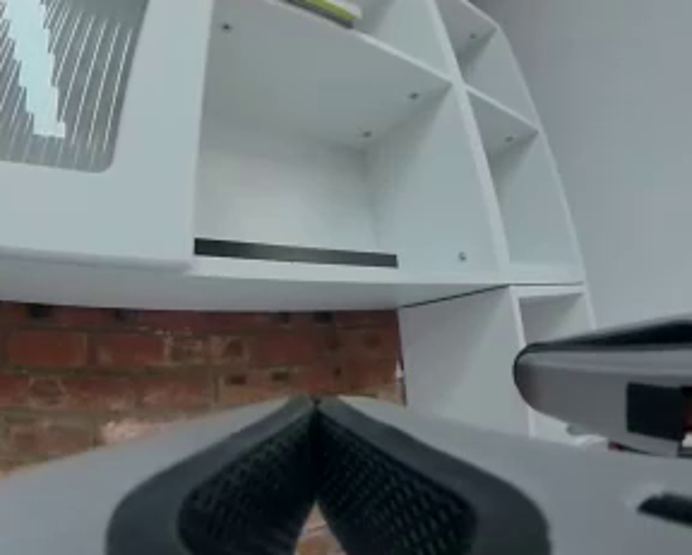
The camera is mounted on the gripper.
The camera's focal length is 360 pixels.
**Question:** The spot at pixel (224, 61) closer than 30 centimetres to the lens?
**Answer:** no

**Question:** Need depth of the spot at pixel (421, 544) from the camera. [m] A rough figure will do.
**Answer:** about 0.07 metres

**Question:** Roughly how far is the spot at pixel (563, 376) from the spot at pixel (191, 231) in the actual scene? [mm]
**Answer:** about 227 millimetres

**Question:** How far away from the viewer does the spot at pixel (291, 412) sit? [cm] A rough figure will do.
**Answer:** about 10 centimetres

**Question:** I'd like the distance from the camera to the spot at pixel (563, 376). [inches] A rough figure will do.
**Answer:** about 5 inches

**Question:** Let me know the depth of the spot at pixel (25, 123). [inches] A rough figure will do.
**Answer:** about 7 inches

